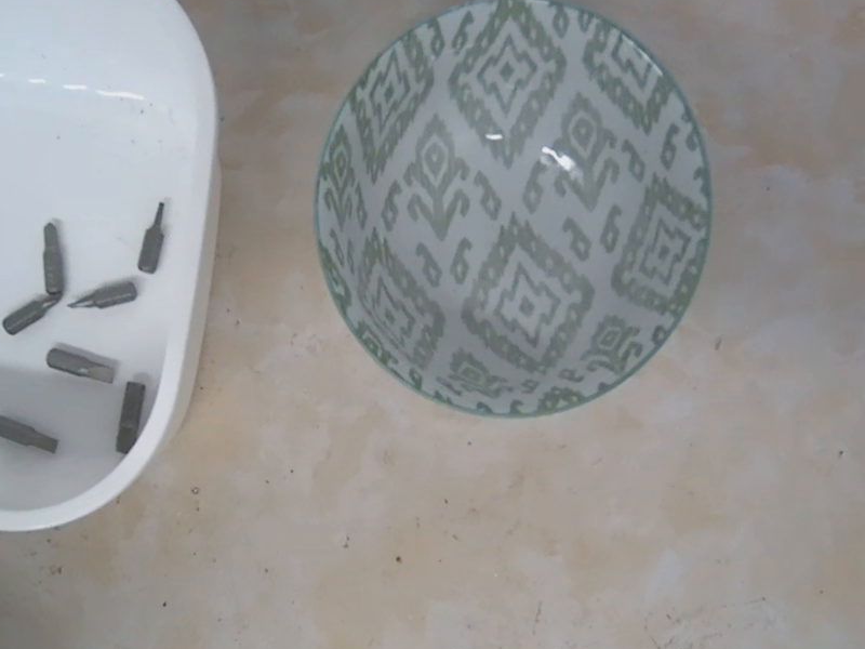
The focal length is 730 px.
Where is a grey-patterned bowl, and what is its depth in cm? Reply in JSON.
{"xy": [510, 203], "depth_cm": 26.4}
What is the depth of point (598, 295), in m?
0.250
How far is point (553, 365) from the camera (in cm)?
24.2
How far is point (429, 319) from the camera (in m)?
0.257
